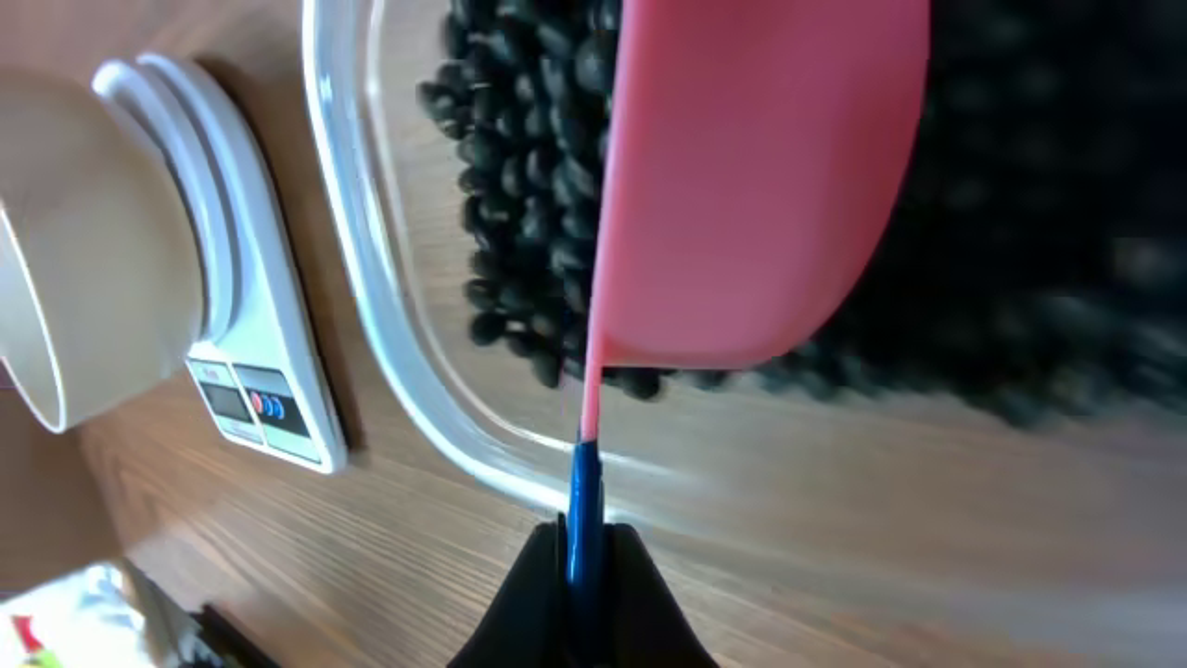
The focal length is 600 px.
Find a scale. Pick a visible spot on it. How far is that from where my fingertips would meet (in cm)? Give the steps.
Where the fingertips would meet: pixel (586, 554), depth ≈ 9.5 cm
Scale: pixel (253, 360), depth ≈ 31.5 cm
Ahead = object depth - fingertip depth = 31.5 - 9.5 = 22.0 cm
Right of the fingertips ≈ -17.6 cm
Down from the fingertips ≈ -2.0 cm
Total distance = √(ahead² + right² + down²) = √(22.0² + (-17.6)² + (-2.0)²) = 28.2 cm
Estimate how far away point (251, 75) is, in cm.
27.8
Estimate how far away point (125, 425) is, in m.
0.662
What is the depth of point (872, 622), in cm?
16.0
